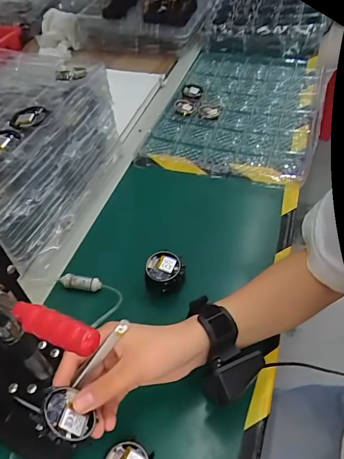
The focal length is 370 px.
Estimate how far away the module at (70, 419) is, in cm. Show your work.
Edge pixels: (69, 387), (69, 442)
True span ~ 4.4 cm
Span in pixels = 442 - 387 = 55 px
Distance = focal length * true span / span in pixels = 370 * 4.4 / 55 = 29.6 cm
